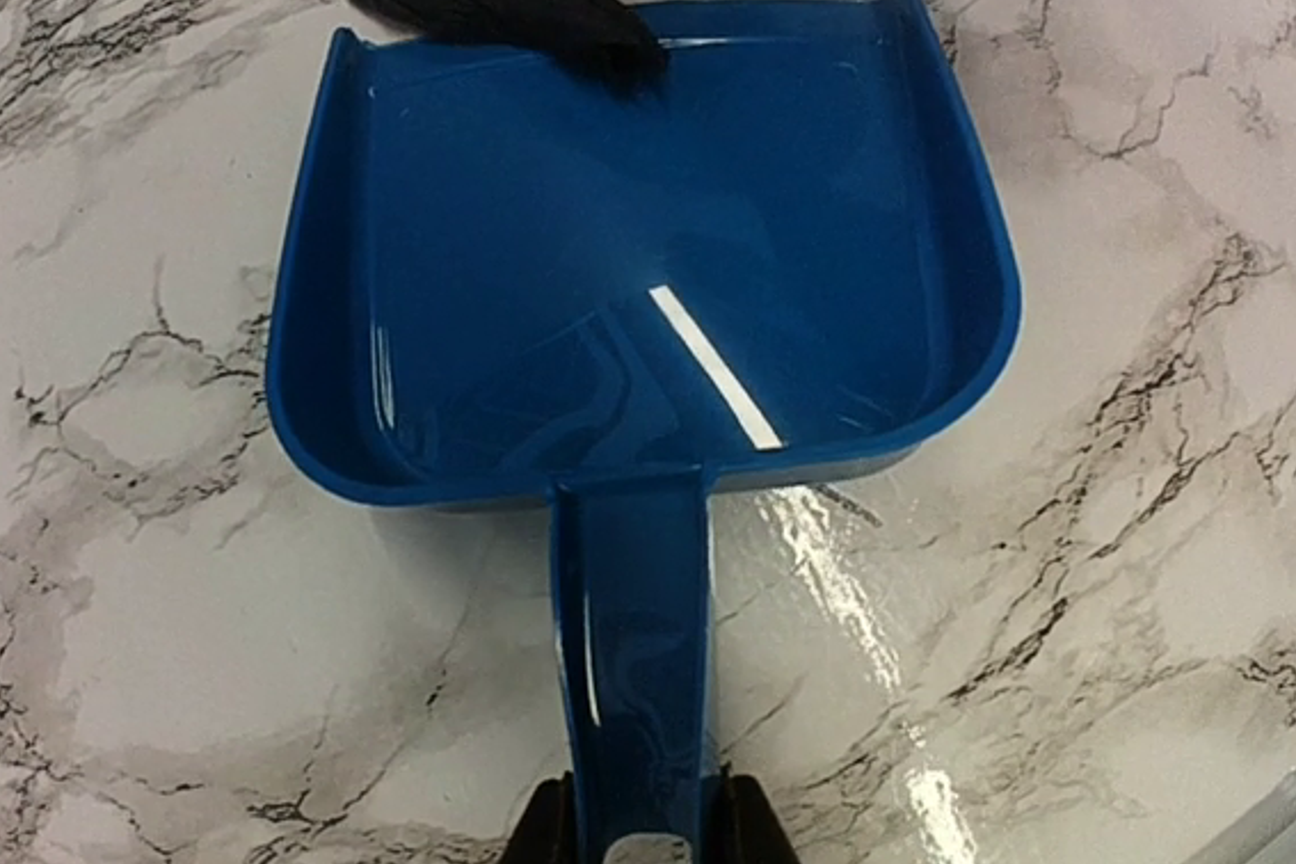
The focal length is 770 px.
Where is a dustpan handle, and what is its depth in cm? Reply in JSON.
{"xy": [632, 540], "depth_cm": 9.7}
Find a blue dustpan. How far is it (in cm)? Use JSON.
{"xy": [579, 300], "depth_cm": 14.2}
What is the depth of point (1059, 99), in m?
0.146
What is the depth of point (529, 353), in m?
0.140
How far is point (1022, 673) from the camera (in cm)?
13.4
